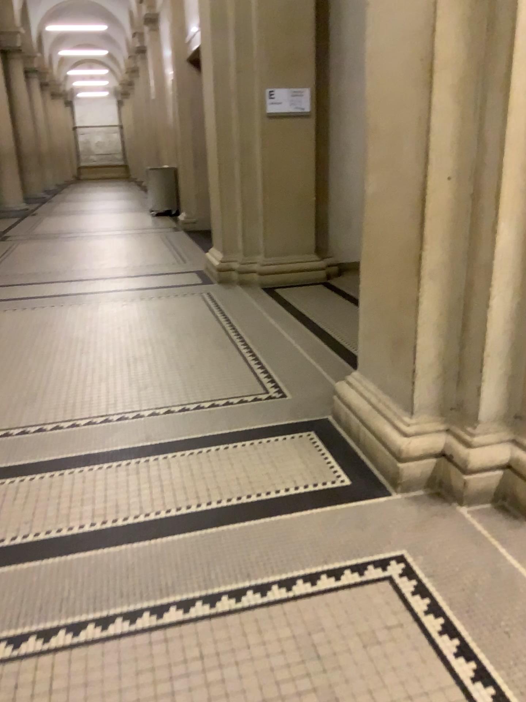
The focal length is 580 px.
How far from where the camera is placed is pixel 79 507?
2264 mm

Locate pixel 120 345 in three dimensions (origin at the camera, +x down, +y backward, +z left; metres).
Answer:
(0.02, -4.14, 1.01)

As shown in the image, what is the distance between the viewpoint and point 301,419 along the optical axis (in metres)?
2.95

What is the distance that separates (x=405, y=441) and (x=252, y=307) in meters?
2.85

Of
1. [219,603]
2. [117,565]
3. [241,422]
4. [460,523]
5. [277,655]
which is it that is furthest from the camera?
[241,422]

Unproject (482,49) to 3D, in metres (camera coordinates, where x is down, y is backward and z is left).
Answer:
(-0.93, -1.84, -0.70)

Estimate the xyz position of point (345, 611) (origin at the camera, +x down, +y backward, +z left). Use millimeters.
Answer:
(796, -1718, -248)

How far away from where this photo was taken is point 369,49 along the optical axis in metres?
2.10

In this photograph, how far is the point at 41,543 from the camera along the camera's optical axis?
2053 millimetres

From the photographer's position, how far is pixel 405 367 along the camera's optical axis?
2.34 m

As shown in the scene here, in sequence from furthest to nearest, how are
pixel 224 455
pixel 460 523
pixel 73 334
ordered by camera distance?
pixel 73 334 > pixel 224 455 > pixel 460 523

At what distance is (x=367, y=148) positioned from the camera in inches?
87.4

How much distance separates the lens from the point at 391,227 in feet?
7.34

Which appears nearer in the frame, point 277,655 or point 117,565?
point 277,655

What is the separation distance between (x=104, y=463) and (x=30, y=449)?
1.37ft

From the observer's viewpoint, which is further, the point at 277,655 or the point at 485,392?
the point at 485,392

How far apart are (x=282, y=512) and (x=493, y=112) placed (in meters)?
1.58

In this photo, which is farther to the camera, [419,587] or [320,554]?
[320,554]

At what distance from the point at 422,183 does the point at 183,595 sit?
5.24 feet

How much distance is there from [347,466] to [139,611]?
1097 mm

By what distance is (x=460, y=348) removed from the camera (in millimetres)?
2154

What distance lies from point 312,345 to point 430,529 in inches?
80.1

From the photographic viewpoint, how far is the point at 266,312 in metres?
4.77
